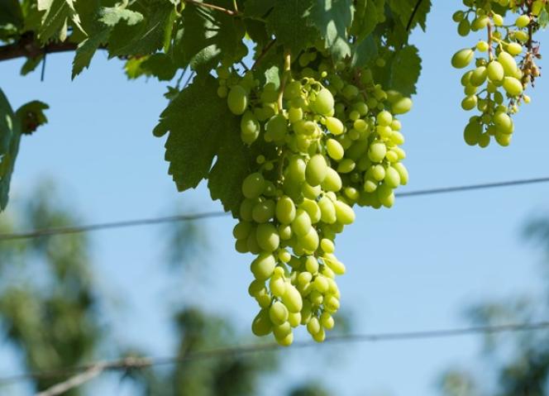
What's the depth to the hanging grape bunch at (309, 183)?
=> 1.23 meters
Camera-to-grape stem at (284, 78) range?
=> 1.27 meters
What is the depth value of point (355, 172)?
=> 1.33 meters
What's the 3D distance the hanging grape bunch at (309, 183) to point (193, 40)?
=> 0.17 meters
